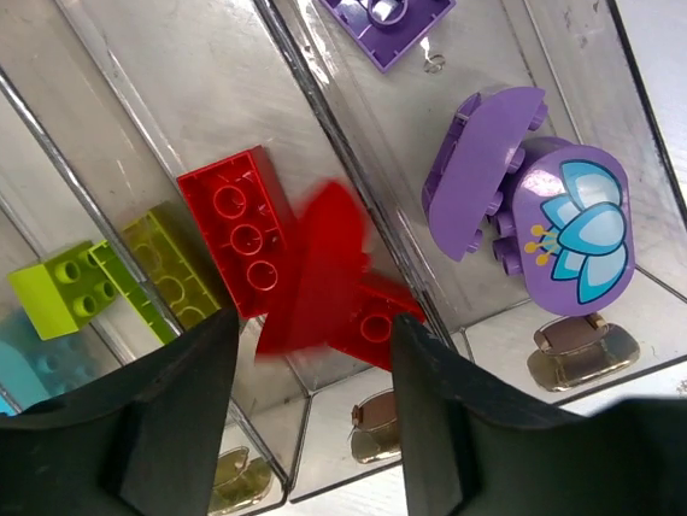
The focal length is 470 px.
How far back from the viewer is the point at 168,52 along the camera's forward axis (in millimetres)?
184

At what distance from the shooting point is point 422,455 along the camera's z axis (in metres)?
0.10

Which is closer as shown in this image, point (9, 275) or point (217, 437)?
point (217, 437)

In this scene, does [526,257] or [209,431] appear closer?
[209,431]

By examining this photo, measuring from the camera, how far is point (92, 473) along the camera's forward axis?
5.9cm

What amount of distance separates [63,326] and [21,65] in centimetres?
10.8

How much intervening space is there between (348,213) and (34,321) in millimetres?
139

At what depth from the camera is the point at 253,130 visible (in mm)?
192

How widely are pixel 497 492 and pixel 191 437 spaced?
6.8 cm

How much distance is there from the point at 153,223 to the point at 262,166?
48 mm

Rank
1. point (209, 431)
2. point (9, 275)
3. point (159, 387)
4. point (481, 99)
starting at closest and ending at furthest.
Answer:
point (159, 387) → point (209, 431) → point (481, 99) → point (9, 275)

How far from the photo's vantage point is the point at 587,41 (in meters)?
0.17

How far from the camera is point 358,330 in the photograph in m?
0.19

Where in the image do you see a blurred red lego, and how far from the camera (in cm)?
(322, 273), 17.9 cm

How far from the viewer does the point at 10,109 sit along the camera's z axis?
0.20 metres

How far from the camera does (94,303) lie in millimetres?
199

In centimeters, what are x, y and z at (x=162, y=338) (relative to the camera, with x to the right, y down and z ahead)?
(-7.8, 3.4, 19.8)

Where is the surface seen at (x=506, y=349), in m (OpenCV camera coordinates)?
(0.075, 0.042, 0.217)
